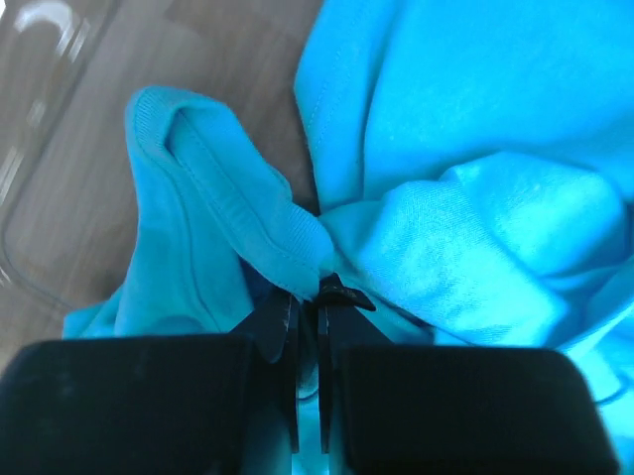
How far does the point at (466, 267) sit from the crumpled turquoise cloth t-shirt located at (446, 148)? 4.3cm
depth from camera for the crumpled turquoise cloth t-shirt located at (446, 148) 13.9cm
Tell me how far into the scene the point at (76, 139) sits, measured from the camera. 15.2cm
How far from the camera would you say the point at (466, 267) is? 13.5cm
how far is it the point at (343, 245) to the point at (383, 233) 1.4cm
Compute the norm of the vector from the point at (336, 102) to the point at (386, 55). 2.3cm
